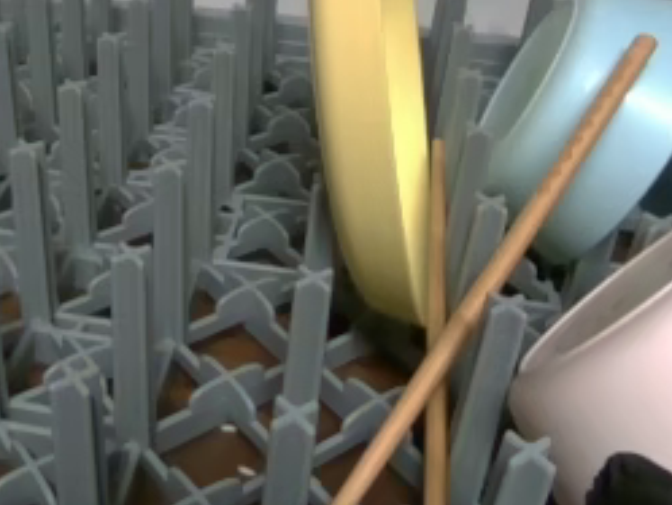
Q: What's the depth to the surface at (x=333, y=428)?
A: Close to 0.316 metres.
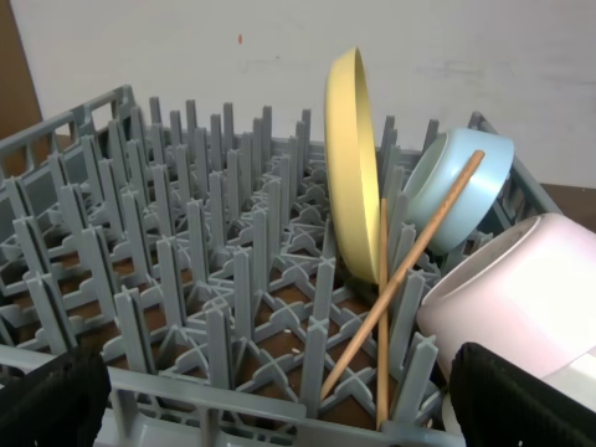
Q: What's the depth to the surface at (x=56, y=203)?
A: Close to 0.437 metres.
